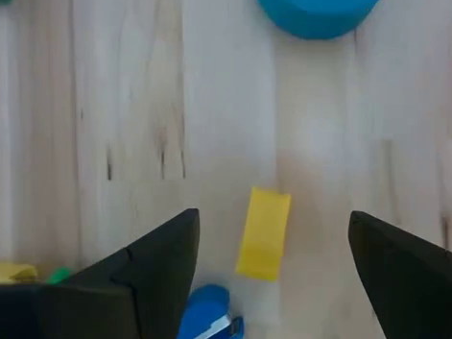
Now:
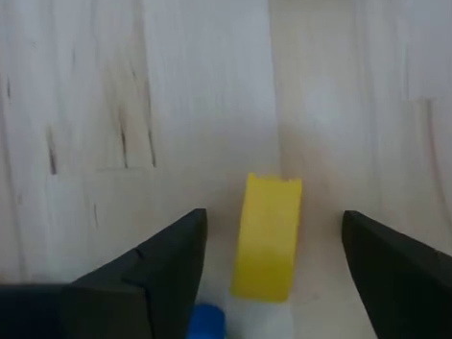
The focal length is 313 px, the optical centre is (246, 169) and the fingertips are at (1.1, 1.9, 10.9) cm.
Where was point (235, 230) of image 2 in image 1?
[241, 228]
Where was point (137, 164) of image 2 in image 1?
[171, 176]
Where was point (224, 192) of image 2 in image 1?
[234, 199]
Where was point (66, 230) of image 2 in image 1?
[114, 220]
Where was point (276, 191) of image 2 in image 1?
[272, 201]
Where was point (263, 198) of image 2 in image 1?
[262, 204]
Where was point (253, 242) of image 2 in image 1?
[254, 237]
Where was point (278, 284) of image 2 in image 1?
[270, 268]
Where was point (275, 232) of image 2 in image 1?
[269, 231]
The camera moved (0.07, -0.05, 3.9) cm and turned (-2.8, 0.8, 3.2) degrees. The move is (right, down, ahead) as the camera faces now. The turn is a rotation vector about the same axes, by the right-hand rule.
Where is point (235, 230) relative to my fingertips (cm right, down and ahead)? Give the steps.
In image 1: (241, 228)
Lens distortion: small
Corrected for the turn = (241, 228) rotated by (2.8, -0.8, -3.2) degrees = (240, 213)
Shift in y = 213 - 230 = -17 px
Pixels from centre = 213 - 169 = 44 px
Depth = (focal length · move down - pixels from centre · move ahead) / shift = (313 · (-0.05) - 44 · 3.9) / (-17) = (-15.65 - 171.6) / (-17) = -187.25 / (-17) = 11.0 cm
Right of the camera = (x - centre x) · depth / focal length = (235 - 246) · 11.0 / 313 = -0.4 cm
Down from the camera = (y - centre y) · depth / focal length = (230 - 169) · 11.0 / 313 = 2.1 cm
Offset = (right, down, depth) - fingertips = (-0.4, 2.1, 11.0) - (1.1, 1.9, 10.9) = (-1.5, 0.2, 0.1) cm
Would closing now pinch that exact spot? yes
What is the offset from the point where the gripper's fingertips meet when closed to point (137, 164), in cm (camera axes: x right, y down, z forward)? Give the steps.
In image 1: (171, 176)
Lens distortion: small
Corrected for the turn = (171, 176) rotated by (2.8, -0.8, -3.2) degrees = (166, 165)
Shift in x = 166 - 137 = 29 px
Pixels from centre = 166 - 246 = -80 px
Depth = (focal length · move right - pixels from centre · move ahead) / shift = (313 · 0.07 - (-80) · 3.9) / 29 = (21.91 - (-312)) / 29 = 333.91 / 29 = 11.5 cm
Right of the camera = (x - centre x) · depth / focal length = (137 - 246) · 11.5 / 313 = -4.0 cm
Down from the camera = (y - centre y) · depth / focal length = (164 - 169) · 11.5 / 313 = -0.2 cm
Offset = (right, down, depth) - fingertips = (-4.0, -0.2, 11.5) - (1.1, 1.9, 10.9) = (-5.1, -2.1, 0.6) cm
Would closing now pinch that exact spot? no
